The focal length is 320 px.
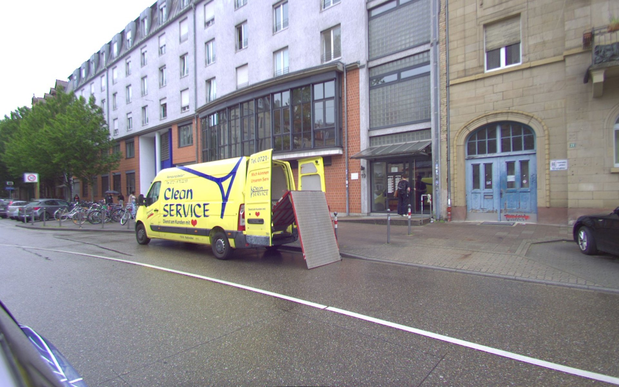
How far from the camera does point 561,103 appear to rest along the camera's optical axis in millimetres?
10616

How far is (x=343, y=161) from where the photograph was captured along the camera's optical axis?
1615 centimetres

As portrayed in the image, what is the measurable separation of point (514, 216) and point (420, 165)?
191 inches

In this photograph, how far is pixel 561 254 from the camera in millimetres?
7062

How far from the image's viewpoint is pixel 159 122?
28679 millimetres

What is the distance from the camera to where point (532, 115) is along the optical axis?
36.4 ft

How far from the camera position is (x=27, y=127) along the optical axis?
37.3 m

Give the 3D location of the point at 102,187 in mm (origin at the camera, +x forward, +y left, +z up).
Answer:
(38466, 24222, 549)

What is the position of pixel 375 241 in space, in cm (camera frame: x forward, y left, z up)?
(931, -204, -138)

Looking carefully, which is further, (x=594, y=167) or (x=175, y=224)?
(x=594, y=167)

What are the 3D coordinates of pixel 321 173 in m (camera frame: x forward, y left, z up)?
(8.25, -0.43, 0.48)

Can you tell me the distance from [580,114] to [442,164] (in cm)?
446

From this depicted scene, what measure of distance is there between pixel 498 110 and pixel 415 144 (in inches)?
130

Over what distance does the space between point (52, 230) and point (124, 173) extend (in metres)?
19.2

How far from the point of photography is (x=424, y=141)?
13781 millimetres

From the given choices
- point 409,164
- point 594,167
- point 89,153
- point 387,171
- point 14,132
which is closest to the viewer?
point 594,167

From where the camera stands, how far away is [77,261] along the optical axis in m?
7.81

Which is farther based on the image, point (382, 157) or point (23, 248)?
point (382, 157)

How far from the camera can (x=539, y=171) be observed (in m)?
11.0

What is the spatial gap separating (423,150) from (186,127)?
20307 mm

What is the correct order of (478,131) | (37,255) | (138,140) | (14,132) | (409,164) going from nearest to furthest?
(37,255)
(478,131)
(409,164)
(138,140)
(14,132)

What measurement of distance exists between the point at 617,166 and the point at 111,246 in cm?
1569

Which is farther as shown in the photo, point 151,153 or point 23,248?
point 151,153
